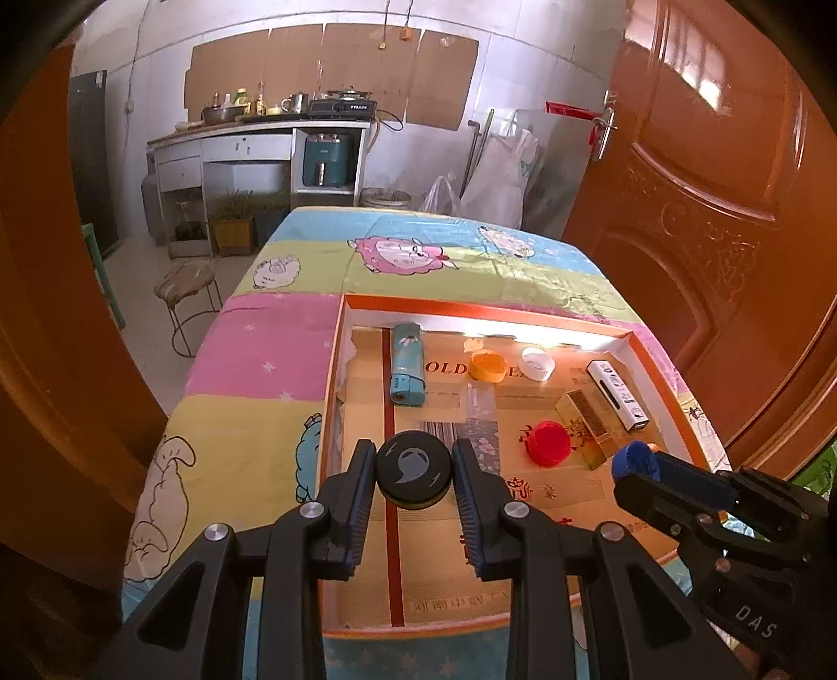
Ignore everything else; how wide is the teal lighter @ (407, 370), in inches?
0.9 inches

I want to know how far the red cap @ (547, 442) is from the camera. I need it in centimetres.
19.3 centimetres

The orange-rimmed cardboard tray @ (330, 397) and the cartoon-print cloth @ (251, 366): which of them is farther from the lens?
the cartoon-print cloth

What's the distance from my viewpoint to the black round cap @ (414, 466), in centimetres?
11.3 centimetres

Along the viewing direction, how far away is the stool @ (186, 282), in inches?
34.4 inches

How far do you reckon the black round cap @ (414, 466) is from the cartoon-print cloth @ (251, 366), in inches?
6.5 inches

